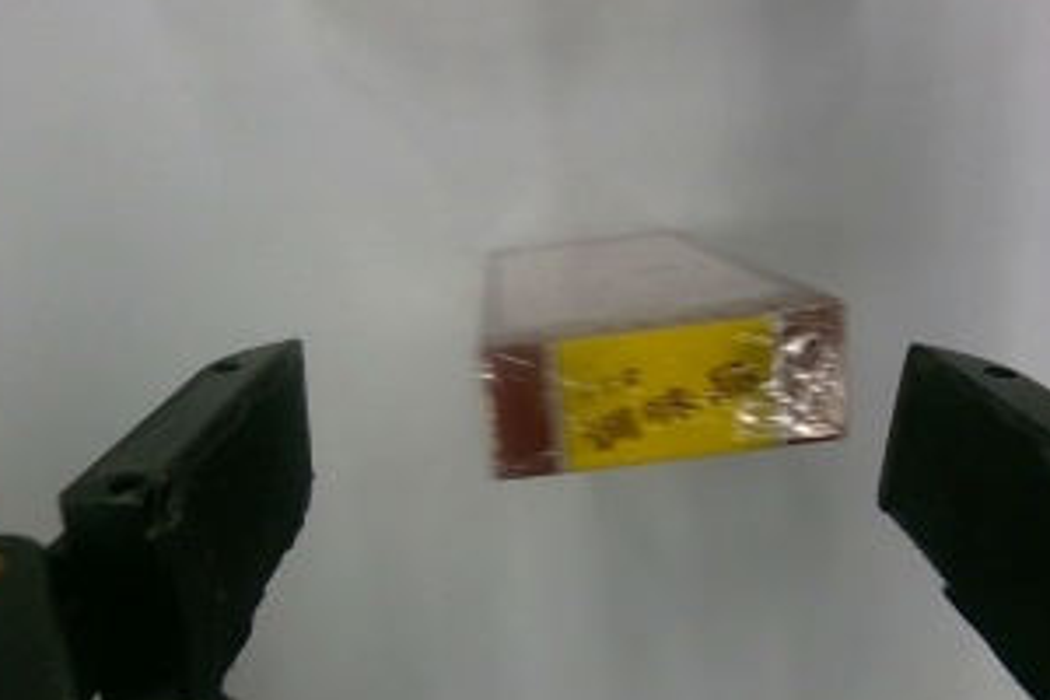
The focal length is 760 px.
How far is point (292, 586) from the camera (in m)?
0.264
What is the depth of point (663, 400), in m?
0.125
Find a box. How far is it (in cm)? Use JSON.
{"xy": [663, 355], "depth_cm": 12.3}
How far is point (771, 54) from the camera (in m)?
0.228
